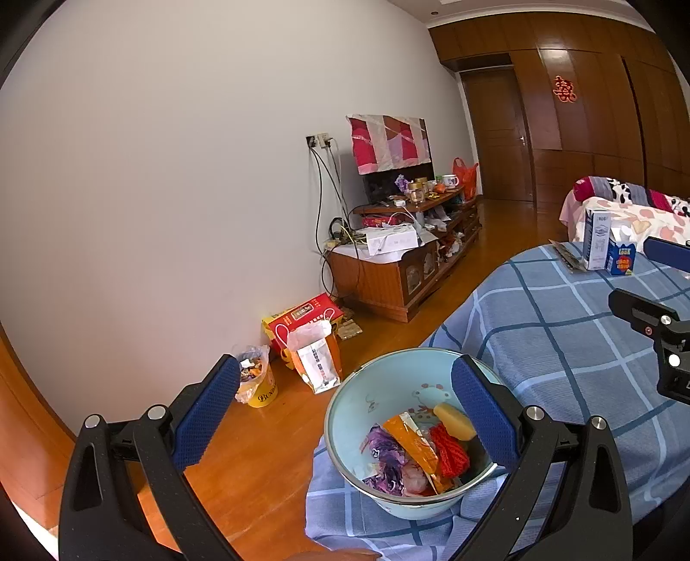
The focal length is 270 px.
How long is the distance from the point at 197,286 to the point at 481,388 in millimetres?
1208

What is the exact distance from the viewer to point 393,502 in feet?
0.58

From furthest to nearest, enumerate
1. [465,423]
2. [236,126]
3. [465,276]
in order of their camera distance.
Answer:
1. [465,276]
2. [236,126]
3. [465,423]

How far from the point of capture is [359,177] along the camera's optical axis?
167.1cm

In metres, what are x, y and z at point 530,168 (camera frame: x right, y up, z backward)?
(2.589, 1.625, -2.811)

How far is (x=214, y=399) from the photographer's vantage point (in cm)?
8.9

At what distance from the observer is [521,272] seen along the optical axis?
44.6cm

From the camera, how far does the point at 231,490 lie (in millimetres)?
689

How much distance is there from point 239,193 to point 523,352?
1.24 meters

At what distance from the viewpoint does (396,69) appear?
6.074 feet

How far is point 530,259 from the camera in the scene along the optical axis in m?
0.48

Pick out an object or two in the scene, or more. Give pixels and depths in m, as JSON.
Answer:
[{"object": "cluttered wooden TV cabinet", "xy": [406, 268], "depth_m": 1.314}, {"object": "light-blue enamel basin", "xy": [380, 389], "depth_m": 0.374}, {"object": "orange-white bag", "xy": [317, 358], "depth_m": 1.038}, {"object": "blue checked tablecloth", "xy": [561, 337], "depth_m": 0.279}, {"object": "orange wrapper", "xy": [414, 445], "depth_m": 0.314}, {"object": "red box", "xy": [302, 319], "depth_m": 1.218}]

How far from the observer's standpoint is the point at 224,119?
39.27 inches

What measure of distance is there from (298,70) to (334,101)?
333 mm

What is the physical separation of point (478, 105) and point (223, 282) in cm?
412.7

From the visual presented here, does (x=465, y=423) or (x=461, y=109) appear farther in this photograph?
(x=461, y=109)

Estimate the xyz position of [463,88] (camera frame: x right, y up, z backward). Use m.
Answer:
(1.796, 2.985, -2.965)

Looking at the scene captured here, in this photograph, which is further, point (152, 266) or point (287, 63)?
point (287, 63)
